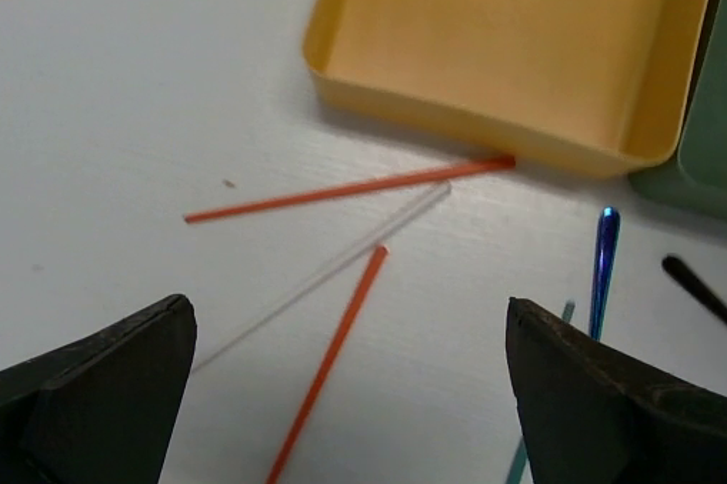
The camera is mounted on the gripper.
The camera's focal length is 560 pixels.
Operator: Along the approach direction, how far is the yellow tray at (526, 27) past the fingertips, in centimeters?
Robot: 21.7 centimeters
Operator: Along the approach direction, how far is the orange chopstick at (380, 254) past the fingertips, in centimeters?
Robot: 11.4 centimeters
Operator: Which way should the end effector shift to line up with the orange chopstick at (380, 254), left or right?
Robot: right
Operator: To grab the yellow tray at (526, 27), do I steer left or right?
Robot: right
